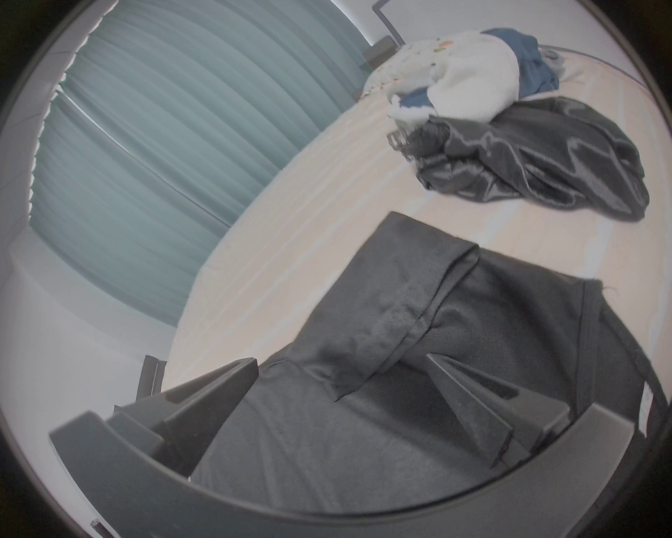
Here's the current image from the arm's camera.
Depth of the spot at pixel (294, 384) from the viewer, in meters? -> 0.141
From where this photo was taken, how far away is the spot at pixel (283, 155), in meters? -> 1.110
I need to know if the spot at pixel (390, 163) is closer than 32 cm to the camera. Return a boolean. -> true
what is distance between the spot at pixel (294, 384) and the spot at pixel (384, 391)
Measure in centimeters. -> 8.2
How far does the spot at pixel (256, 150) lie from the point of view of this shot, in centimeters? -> 103.4
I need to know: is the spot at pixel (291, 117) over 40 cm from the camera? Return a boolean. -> true
